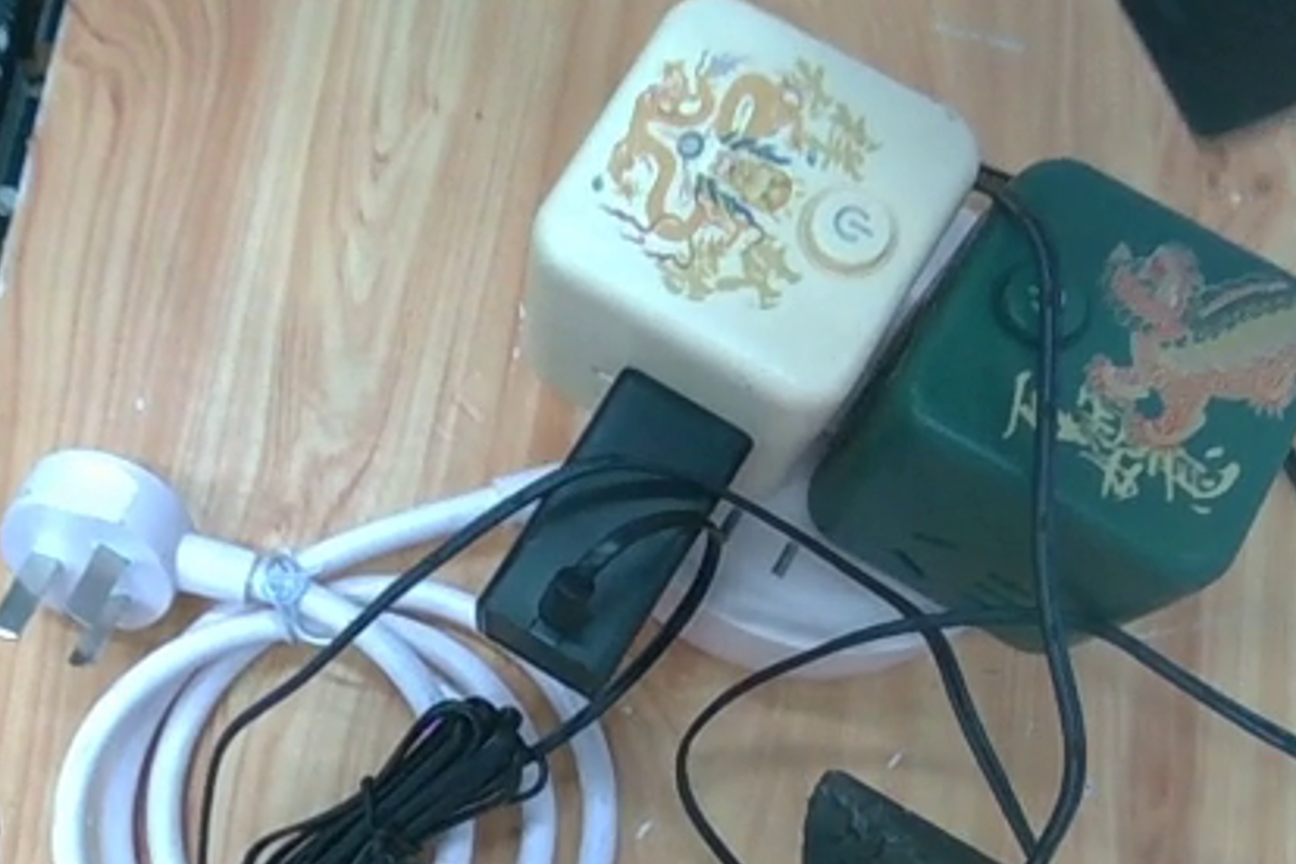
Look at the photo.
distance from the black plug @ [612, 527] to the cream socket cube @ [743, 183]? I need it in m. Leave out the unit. 0.057
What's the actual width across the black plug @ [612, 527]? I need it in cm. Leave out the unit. 2.4
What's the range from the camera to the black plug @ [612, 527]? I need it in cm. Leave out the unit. 22.0
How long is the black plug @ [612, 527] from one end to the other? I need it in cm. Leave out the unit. 5.0
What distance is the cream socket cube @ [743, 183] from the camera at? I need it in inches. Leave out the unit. 8.2
